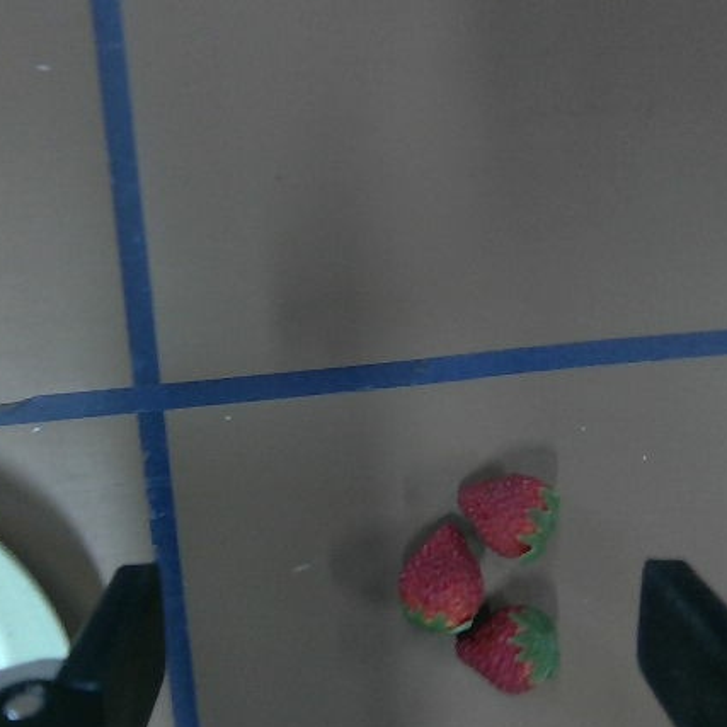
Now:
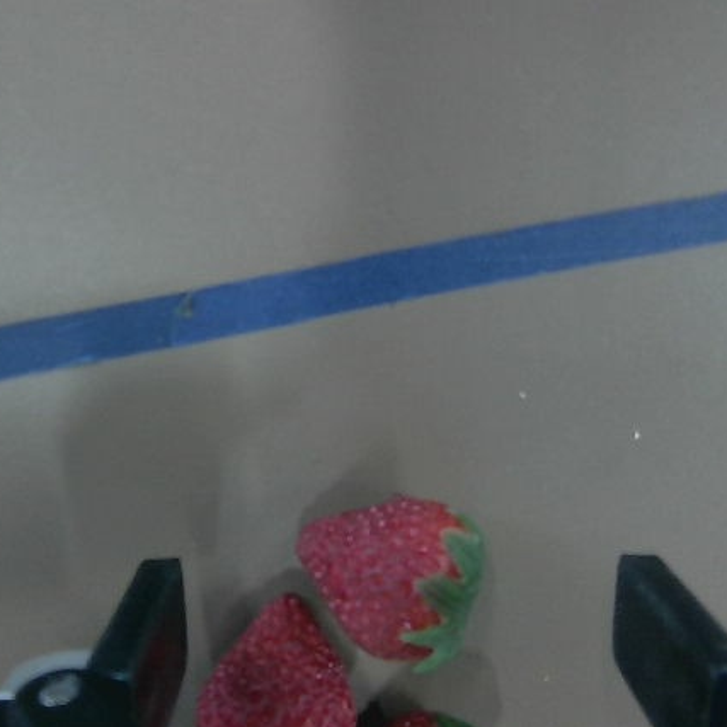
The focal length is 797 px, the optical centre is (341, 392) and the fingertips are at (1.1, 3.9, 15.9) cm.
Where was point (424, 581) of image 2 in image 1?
[529, 511]
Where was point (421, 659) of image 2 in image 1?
[523, 553]
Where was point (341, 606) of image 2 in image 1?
[483, 524]
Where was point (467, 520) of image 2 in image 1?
[552, 487]
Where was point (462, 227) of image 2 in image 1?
[557, 339]
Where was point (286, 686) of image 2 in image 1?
[451, 565]
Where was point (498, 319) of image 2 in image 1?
[572, 387]
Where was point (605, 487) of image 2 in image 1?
[626, 485]
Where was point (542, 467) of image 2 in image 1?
[591, 469]
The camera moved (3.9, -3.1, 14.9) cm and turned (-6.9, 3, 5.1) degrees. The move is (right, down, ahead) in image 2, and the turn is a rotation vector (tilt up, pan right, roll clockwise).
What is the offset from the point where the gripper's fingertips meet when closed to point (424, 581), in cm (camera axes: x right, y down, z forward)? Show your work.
Match in image 1: (529, 511)
Lens distortion: small
Corrected for the turn = (529, 511) rotated by (6.9, -3, -5.1) degrees = (489, 399)
Disparity in y = 399 − 581 = -182 px
Pixels from centre = 399 − 392 = 7 px
Depth = (focal length × move down − pixels from centre × move ahead) ÷ disparity = (797 × (-3.1) − 7 × 14.9) ÷ (-182) = (-2470.7 − 104.3) ÷ (-182) = -2575 ÷ (-182) = 14.1 cm
Right of the camera = (x − centre x) × depth ÷ focal length = (424 − 341) × 14.1 ÷ 797 = 1.5 cm
Down from the camera = (y − centre y) × depth ÷ focal length = (581 − 392) × 14.1 ÷ 797 = 3.3 cm
From the fingertips = (right, down, depth) − fingertips = (1.5, 3.3, 14.1) − (1.1, 3.9, 15.9) = (0.4, -0.6, -1.8) cm
Between the fingers? yes
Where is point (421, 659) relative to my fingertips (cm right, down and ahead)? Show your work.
Match in image 1: (523, 553)
Lens distortion: small
Corrected for the turn = (523, 553) rotated by (6.9, -3, -5.1) degrees = (486, 439)
Disparity in y = 439 − 659 = -220 px
Pixels from centre = 439 − 392 = 47 px
Depth = (focal length × move down − pixels from centre × move ahead) ÷ disparity = (797 × (-3.1) − 47 × 14.9) ÷ (-220) = (-2470.7 − 700.3) ÷ (-220) = -3171 ÷ (-220) = 14.4 cm
Right of the camera = (x − centre x) × depth ÷ focal length = (421 − 341) × 14.4 ÷ 797 = 1.4 cm
Down from the camera = (y − centre y) × depth ÷ focal length = (659 − 392) × 14.4 ÷ 797 = 4.8 cm
From the fingertips = (right, down, depth) − fingertips = (1.4, 4.8, 14.4) − (1.1, 3.9, 15.9) = (0.3, 0.9, -1.5) cm
Between the fingers? yes
